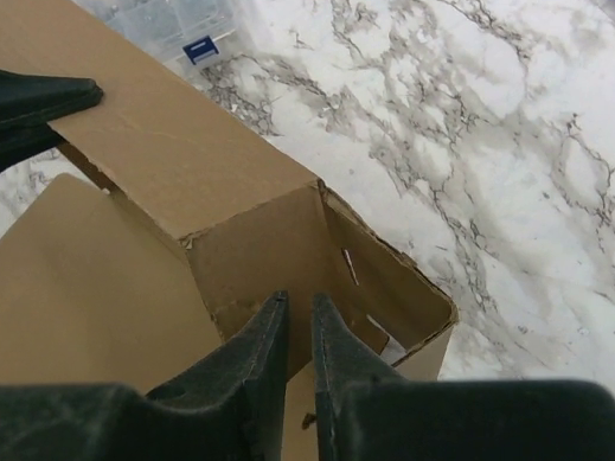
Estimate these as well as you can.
[request] I'm trying to figure out if pixel (250, 134) or pixel (56, 199) is closer to the camera. Which?
[reply] pixel (250, 134)
[request] Is it pixel (307, 146) or pixel (199, 225) that's closer to the camera?
[reply] pixel (199, 225)
[request] Estimate the camera's range to pixel (500, 117). (in centimeters)
[reply] roughly 37.7 cm
[request] Pixel (42, 217) — depth in centimeters?
[reply] roughly 42.1 cm
[request] From this vantage point, how far off is pixel (296, 89) in centimeters?
[reply] roughly 42.6 cm
[request] Could you work out the distance between pixel (307, 146) and pixel (500, 117) in centimeters?
[reply] roughly 16.2 cm
